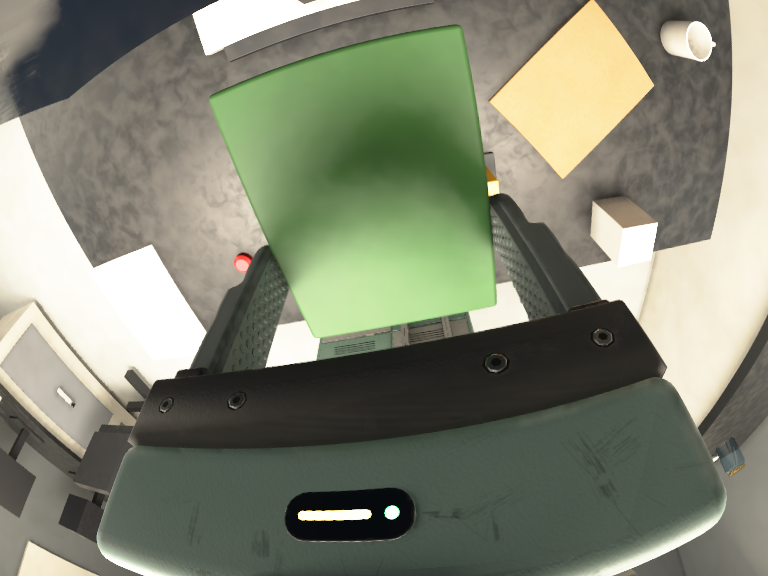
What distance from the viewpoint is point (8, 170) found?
3.979 feet

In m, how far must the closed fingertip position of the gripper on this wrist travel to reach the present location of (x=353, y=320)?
0.041

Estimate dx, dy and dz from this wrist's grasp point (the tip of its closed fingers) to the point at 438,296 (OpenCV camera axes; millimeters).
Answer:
(25, 25, 5)

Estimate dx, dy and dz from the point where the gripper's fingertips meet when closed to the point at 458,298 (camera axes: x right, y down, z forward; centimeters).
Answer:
(3.4, 2.6, 0.6)

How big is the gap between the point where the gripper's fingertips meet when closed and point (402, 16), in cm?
53.3

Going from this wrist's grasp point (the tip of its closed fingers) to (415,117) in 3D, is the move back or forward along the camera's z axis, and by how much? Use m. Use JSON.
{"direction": "back", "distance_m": 0.041}

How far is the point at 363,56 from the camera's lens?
98 mm

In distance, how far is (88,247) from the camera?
721 mm

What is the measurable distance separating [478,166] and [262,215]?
8.3cm

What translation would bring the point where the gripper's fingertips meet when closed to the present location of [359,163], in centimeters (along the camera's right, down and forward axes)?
(-0.8, -2.2, -3.1)

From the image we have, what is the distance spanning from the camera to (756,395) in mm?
1029

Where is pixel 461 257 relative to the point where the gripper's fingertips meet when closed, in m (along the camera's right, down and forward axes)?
(0.032, 0.009, -0.007)

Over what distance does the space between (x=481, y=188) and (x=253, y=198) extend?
8.6cm

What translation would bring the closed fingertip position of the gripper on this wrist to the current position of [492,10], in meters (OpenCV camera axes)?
(0.183, -0.446, 0.306)

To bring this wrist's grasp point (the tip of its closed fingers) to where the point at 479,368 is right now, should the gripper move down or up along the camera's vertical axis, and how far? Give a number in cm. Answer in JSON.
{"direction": "down", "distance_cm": 3.5}

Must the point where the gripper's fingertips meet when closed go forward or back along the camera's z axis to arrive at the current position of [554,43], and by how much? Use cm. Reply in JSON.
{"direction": "forward", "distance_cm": 32.2}

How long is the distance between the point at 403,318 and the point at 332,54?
4.49 inches

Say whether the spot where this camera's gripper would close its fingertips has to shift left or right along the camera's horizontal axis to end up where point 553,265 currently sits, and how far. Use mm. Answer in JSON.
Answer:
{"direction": "right", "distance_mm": 48}

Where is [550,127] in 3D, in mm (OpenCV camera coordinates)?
(309, -298, 569)

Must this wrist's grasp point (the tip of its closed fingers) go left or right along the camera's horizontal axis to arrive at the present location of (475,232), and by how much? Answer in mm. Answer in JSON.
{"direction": "right", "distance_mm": 37}
